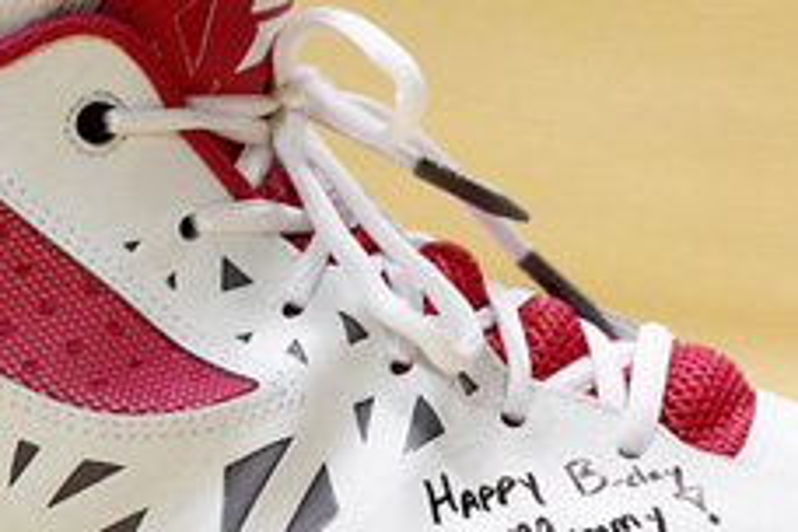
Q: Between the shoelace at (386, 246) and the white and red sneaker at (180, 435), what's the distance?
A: 5.3 cm
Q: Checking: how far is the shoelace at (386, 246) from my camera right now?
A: 88.7 cm
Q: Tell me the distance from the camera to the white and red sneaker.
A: 86.2 cm
